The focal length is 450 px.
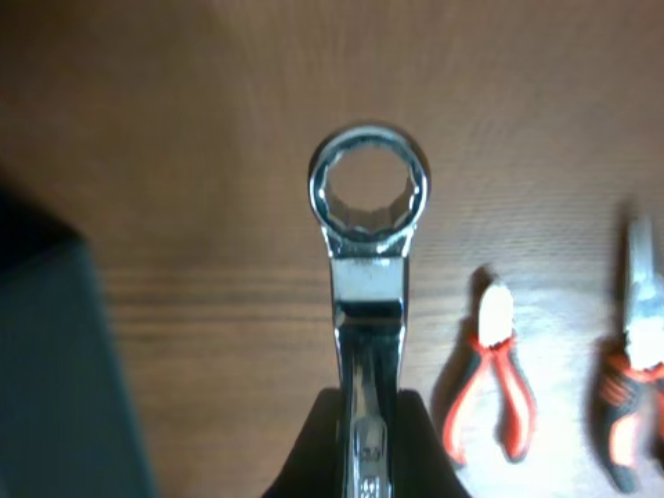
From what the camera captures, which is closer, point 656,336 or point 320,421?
point 320,421

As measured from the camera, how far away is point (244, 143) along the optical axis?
192mm

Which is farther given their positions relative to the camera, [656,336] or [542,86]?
[656,336]

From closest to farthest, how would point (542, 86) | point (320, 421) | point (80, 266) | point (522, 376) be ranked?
point (320, 421)
point (542, 86)
point (80, 266)
point (522, 376)

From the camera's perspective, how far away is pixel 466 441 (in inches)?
9.74

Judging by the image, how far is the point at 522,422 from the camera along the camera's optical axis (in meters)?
0.23

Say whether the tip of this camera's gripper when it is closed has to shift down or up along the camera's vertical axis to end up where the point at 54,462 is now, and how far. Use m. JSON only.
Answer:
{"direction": "down", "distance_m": 0.047}

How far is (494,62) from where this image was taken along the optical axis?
181 millimetres

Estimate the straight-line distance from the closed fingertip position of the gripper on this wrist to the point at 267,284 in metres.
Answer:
0.13

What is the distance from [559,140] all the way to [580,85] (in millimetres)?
24

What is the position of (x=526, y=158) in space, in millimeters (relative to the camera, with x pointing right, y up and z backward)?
(87, 41, -194)

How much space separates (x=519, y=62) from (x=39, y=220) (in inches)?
8.51

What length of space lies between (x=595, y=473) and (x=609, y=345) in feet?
0.30

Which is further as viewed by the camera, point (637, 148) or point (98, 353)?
point (98, 353)

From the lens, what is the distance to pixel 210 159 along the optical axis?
19.5cm

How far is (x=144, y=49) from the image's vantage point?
7.10 inches

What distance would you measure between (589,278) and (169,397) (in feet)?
0.72

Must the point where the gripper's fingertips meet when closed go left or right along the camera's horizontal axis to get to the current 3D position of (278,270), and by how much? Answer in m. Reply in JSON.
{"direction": "left", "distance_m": 0.032}

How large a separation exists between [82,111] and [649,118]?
0.794 feet

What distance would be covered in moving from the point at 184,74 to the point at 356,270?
0.468 ft

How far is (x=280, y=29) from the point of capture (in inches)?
6.99

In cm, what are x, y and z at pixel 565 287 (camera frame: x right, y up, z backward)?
(11.7, -1.9, -21.5)

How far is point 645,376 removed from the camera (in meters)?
0.21

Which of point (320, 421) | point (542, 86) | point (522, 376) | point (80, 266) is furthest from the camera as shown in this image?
point (522, 376)

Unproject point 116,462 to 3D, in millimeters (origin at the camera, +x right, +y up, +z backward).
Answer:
(-103, -103, -223)

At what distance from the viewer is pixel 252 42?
179mm

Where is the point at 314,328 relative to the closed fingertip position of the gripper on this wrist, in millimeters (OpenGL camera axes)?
(-16, -4, -128)
